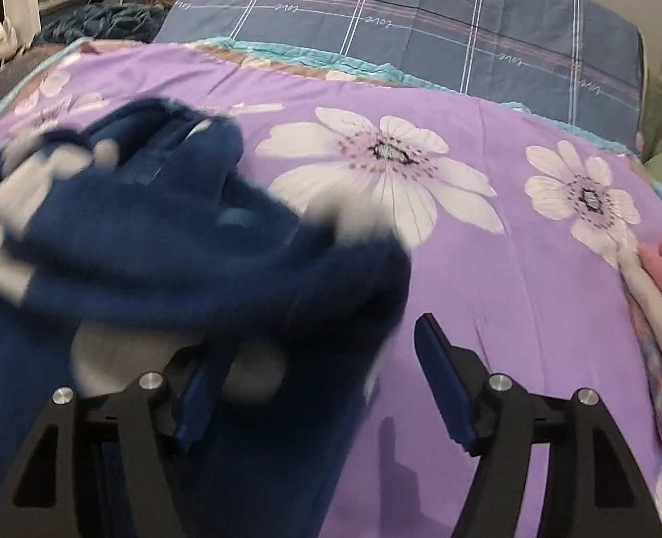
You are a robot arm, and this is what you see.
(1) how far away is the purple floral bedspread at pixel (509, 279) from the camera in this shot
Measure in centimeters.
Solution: 19.1 centimeters.
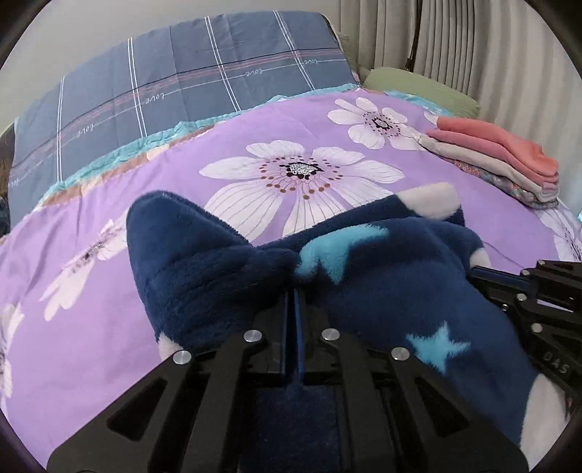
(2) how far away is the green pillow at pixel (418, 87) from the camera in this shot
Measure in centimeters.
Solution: 64.0 centimeters.
